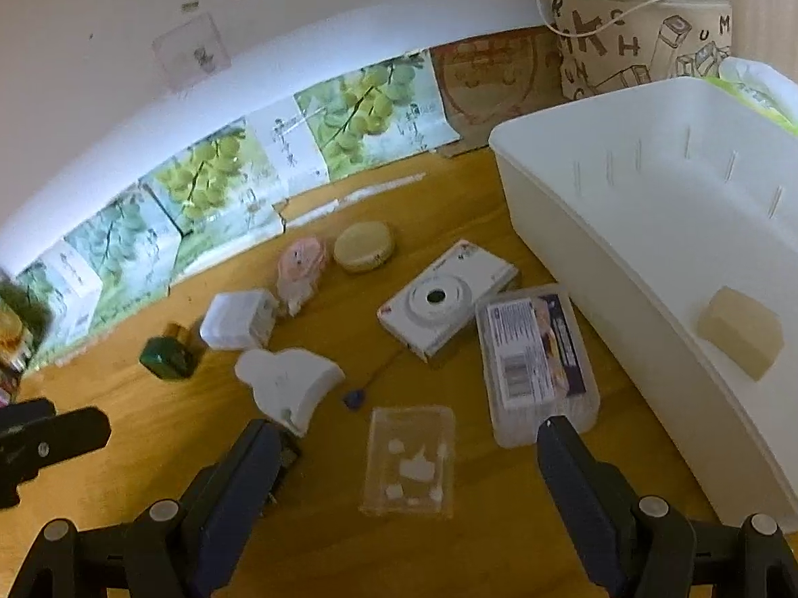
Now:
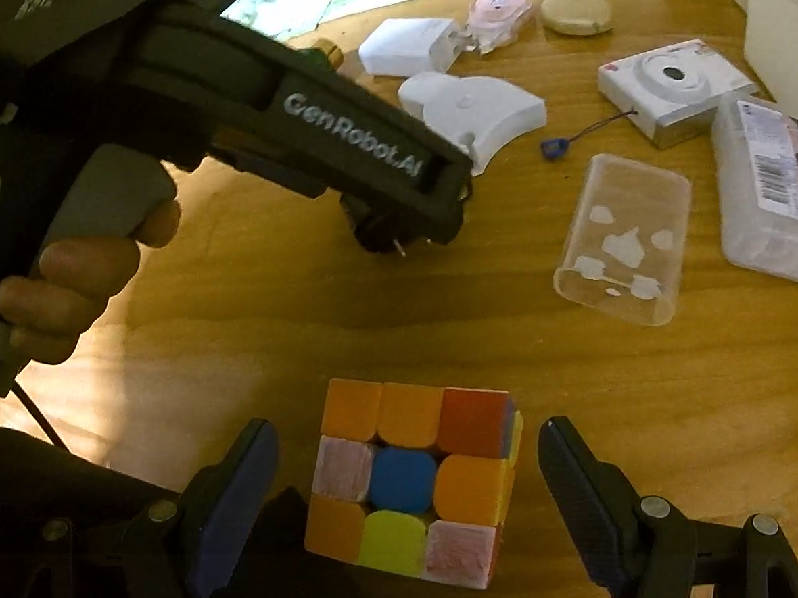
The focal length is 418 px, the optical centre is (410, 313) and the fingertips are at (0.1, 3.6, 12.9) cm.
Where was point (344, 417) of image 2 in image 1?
out of view
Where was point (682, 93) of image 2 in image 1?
[443, 316]
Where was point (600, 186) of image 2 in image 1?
[387, 427]
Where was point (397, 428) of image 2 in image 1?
out of view
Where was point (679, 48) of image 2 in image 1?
[444, 260]
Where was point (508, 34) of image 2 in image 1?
[310, 289]
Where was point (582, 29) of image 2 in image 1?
[368, 264]
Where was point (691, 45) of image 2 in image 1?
[456, 250]
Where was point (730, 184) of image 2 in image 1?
[490, 385]
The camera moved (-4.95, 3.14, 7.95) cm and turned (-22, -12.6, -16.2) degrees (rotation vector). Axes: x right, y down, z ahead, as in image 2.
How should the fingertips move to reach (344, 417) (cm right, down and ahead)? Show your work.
Same point in image 1: out of view, so can't triangulate
Estimated depth ≈ 11.7 cm
Right of the camera = (x - centre x) · depth / focal length = (344 - 410) · 11.7 / 418 = -1.8 cm
Down from the camera = (y - centre y) · depth / focal length = (417 - 313) · 11.7 / 418 = 2.9 cm
Offset = (right, down, depth) - fingertips = (-1.8, 2.9, 11.7) - (0.1, 3.6, 12.9) = (-1.9, -0.7, -1.2) cm
Is that point where the fingertips would close? maybe
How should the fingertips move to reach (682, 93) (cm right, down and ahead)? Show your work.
Same point in image 1: (443, 316)
Lens distortion: too large to triangulate
Estimated depth ≈ 15.6 cm
Right of the camera ≈ 13.7 cm
Down from the camera ≈ -11.1 cm
Offset = (right, down, depth) - fingertips = (13.7, -11.1, 15.6) - (0.1, 3.6, 12.9) = (13.6, -14.7, 2.7) cm
Is that point where the fingertips would close? no
